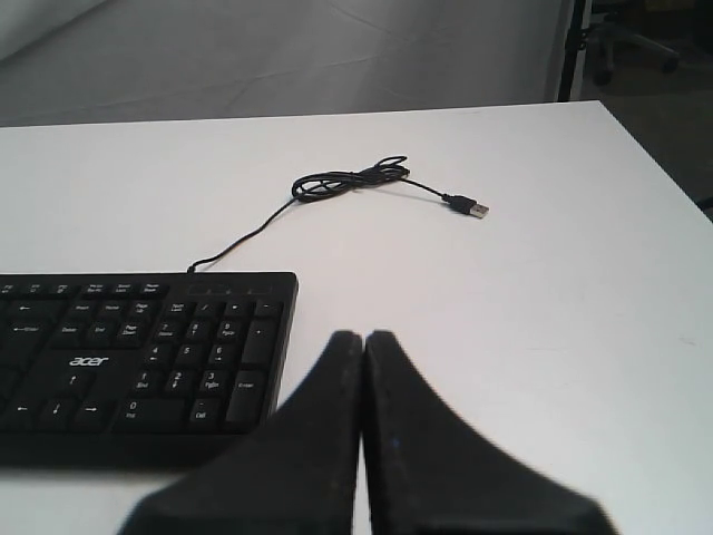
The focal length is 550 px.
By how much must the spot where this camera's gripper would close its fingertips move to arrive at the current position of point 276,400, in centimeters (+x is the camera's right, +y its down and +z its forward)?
(-4.6, 5.4, 19.0)

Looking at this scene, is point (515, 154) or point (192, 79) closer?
point (515, 154)

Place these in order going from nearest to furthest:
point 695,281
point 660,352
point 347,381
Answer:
1. point 347,381
2. point 660,352
3. point 695,281

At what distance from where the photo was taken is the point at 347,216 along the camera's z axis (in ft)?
1.55

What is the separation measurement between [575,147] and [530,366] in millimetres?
304

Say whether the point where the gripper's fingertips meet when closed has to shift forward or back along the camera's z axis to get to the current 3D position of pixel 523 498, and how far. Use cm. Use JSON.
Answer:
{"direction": "back", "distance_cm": 6.4}

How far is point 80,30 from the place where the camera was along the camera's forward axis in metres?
1.09

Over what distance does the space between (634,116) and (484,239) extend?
229.6 centimetres

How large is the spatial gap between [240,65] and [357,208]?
769 millimetres

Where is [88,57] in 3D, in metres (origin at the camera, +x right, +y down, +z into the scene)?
(-0.538, -0.378, 1.118)

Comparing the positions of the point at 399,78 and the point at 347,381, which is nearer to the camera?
the point at 347,381

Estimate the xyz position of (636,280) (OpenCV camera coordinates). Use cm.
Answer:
(19.9, 2.5, 39.1)

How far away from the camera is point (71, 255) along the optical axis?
44.3 cm

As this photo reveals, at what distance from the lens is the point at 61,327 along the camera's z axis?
13.63 inches

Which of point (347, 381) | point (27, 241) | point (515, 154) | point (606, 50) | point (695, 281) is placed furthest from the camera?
point (606, 50)

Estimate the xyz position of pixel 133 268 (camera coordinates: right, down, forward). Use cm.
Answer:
(-17.2, 1.8, 42.6)

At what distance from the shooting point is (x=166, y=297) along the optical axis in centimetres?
36.7

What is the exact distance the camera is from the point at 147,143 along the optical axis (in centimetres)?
60.8

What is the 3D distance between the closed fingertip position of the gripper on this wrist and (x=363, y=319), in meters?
0.25

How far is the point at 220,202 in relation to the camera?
0.50m

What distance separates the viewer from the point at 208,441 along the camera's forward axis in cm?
27.9

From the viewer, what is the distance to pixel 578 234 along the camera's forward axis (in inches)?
17.25

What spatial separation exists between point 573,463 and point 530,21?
100.5cm

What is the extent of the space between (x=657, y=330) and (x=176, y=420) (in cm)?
29.4

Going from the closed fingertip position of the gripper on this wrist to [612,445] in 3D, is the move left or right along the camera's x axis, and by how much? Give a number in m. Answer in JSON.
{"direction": "right", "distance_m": 0.132}

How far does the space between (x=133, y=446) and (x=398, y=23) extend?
0.99 m

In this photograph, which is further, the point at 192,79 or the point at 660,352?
the point at 192,79
